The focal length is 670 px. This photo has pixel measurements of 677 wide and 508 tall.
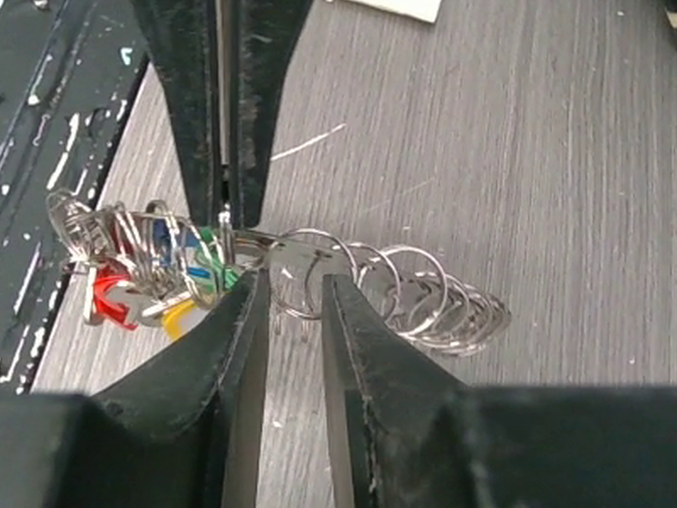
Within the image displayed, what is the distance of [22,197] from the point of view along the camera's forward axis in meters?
0.370

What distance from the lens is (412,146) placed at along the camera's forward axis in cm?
39.5

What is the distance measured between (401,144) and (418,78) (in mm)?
47

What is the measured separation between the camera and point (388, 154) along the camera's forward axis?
392mm

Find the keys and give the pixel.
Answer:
(153, 285)

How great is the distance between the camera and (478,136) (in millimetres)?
399

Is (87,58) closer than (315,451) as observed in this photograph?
No

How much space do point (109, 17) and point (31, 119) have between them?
0.084 meters

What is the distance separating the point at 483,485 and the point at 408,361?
56 mm

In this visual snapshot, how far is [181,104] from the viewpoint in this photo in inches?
4.49

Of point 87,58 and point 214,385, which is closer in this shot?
point 214,385

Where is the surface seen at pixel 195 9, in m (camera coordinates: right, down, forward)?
(-0.022, -0.038, 0.099)

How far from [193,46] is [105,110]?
0.314 metres

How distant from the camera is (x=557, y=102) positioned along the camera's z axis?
40.9cm

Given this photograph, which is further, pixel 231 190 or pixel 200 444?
pixel 231 190

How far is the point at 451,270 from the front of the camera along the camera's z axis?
373 millimetres

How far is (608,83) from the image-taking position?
415 mm

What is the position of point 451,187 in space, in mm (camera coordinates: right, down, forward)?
(65, -39, 388)
